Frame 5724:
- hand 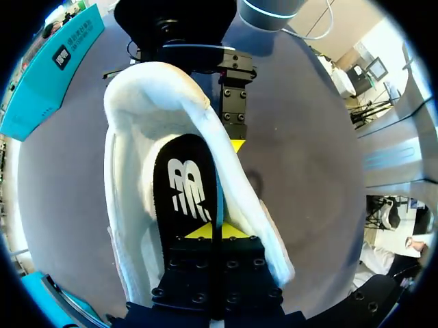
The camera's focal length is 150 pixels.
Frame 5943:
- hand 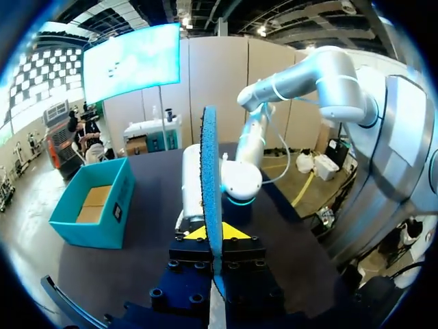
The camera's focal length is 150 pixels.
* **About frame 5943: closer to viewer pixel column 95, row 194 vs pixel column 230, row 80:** Pixel column 95, row 194
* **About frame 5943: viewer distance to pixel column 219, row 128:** 2148 millimetres
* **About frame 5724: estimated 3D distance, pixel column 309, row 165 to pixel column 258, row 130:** 93 millimetres
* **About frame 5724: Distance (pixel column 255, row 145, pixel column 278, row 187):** 60 millimetres
